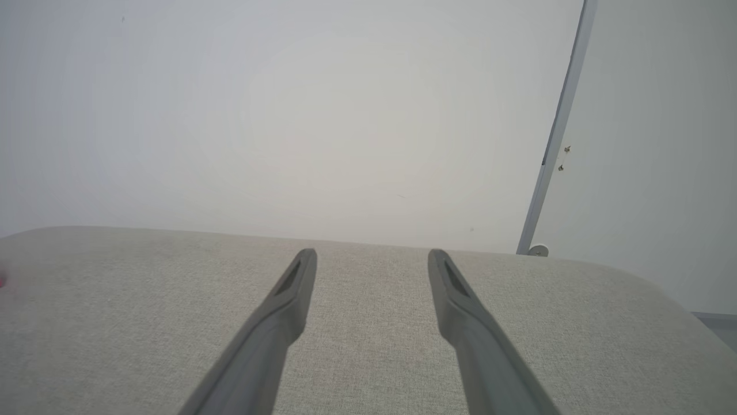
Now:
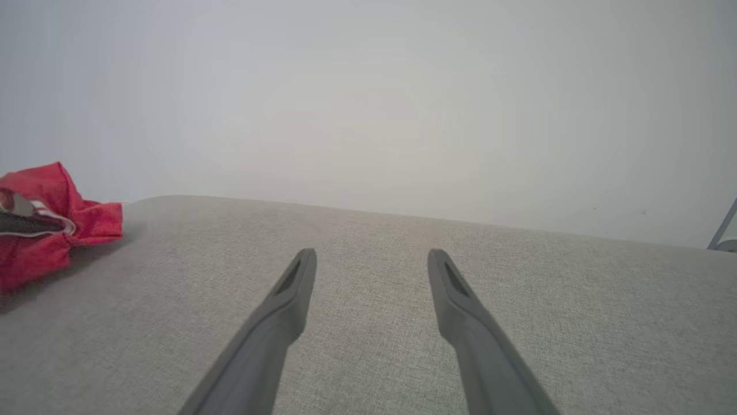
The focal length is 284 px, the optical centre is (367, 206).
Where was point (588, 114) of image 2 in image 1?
[426, 160]
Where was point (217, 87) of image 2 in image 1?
[114, 120]
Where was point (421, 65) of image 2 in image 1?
[306, 117]
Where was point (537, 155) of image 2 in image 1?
[397, 188]
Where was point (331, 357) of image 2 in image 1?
[213, 344]
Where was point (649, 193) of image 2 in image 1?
[472, 214]
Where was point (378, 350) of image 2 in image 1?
hidden
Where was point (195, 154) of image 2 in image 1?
[85, 183]
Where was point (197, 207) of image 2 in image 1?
[89, 238]
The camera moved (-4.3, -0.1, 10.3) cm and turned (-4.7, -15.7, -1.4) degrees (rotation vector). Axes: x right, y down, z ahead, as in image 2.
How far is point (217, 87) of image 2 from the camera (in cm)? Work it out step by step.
In image 1: (114, 120)
Lens distortion: too large to triangulate
Estimated depth ≈ 55.4 cm
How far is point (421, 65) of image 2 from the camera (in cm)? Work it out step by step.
In image 1: (306, 117)
Lens distortion: small
Corrected for the turn = (306, 117) rotated by (4.7, 15.7, 1.4) degrees = (387, 92)
Parallax in x = 387 - 421 = -34 px
Pixels from centre = 387 - 367 = 20 px
Depth = (focal length * move right - pixels from centre * move ahead) / parallax = (284 * (-4.3) - 20 * 10.3) / (-34) = (-1221.2 - 206) / (-34) = -1427.2 / (-34) = 42.0 cm
